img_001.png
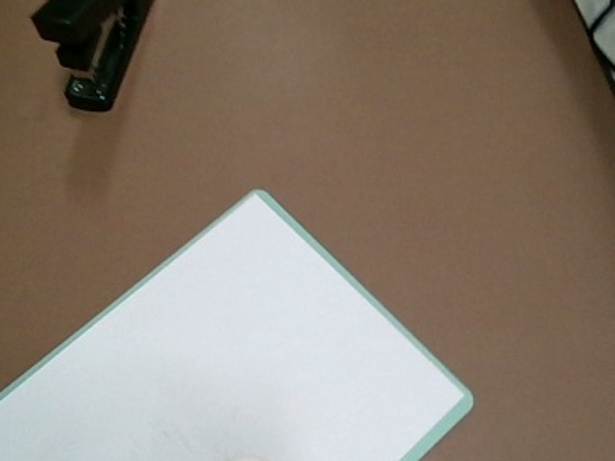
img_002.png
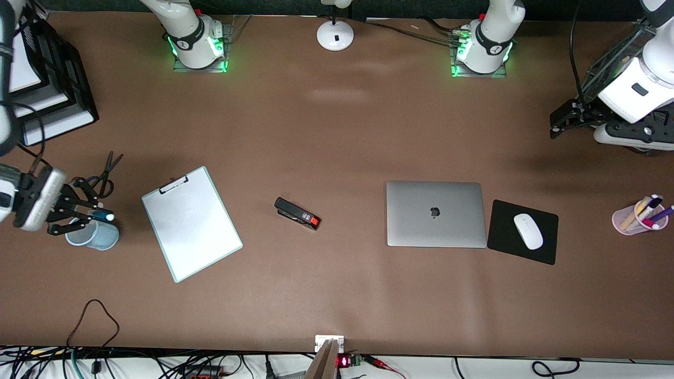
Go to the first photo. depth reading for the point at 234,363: 43.8 centimeters
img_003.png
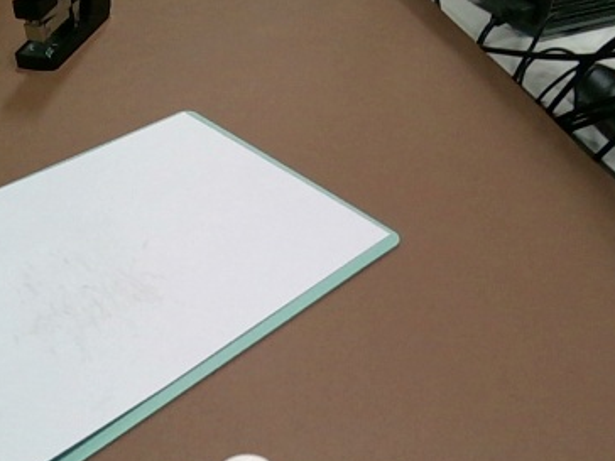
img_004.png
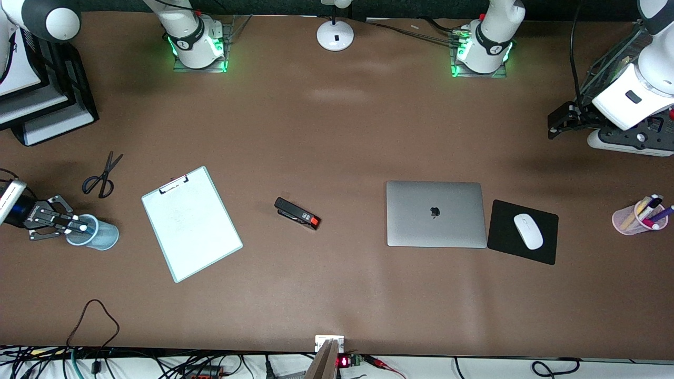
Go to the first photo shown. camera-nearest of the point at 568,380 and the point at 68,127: the point at 568,380
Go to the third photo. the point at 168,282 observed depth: 37.5 centimeters
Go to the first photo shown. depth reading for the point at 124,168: 51.1 centimeters
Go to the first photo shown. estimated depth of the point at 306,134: 52.2 centimeters
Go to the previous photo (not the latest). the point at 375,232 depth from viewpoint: 41.9 centimeters
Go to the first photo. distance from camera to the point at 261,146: 51.8 centimeters
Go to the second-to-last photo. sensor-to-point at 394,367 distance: 33.5 centimeters
